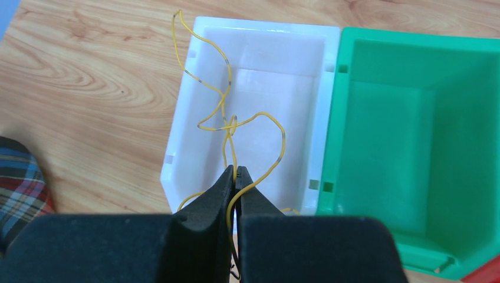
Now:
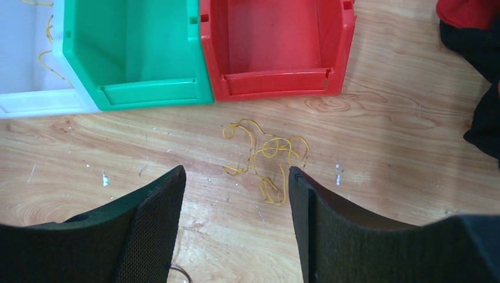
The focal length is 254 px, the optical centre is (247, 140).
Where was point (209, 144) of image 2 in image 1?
out of view
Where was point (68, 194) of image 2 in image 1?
out of view
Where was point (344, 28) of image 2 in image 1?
out of view
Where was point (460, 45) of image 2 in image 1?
out of view
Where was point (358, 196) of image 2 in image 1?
out of view
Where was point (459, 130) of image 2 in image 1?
out of view
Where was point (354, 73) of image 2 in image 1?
out of view
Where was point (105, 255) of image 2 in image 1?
on the gripper
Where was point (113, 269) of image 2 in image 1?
on the gripper
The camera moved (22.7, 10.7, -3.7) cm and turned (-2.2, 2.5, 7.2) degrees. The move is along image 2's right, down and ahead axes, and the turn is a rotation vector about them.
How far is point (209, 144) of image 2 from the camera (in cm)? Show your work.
In image 1: out of view, so can't triangulate
Depth by eye ≈ 27.5 cm
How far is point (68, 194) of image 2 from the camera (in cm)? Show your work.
In image 1: out of view, so can't triangulate
Depth by eye ≈ 28.7 cm
